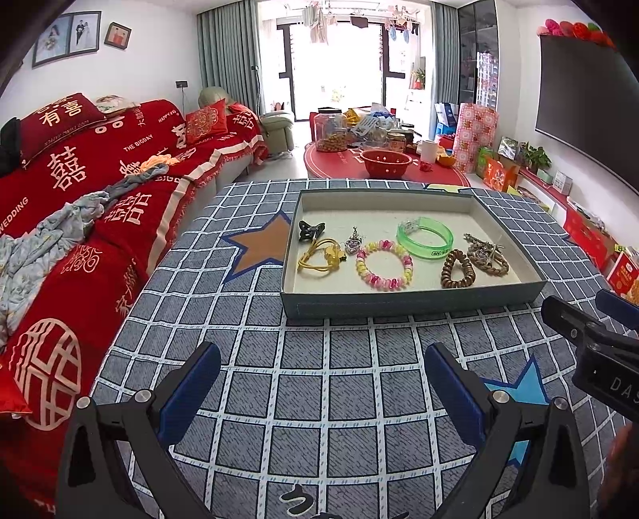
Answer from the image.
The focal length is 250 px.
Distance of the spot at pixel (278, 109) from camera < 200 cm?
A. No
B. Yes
A.
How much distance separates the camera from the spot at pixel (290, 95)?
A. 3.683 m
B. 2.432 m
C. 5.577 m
A.
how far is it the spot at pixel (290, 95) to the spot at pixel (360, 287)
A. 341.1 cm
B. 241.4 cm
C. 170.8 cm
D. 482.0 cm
D.
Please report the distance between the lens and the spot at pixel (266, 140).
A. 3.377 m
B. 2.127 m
B.
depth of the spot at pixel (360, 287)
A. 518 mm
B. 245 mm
B.
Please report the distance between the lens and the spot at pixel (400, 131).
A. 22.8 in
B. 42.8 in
B.
